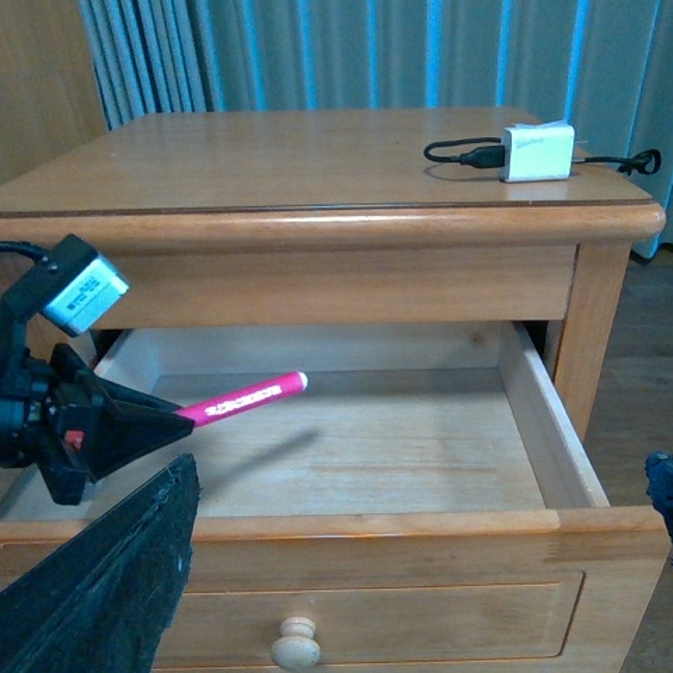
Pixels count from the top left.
Straight-line range from the fingertips to the white charger block near (537, 147): 0.358 m.
For the fingertips to be even with the round pale knob near (295, 651), the arm must advance 0.086 m.
The lateral offset of the round pale knob near (295, 651) from the gripper fingertips is 0.047 m to the left.
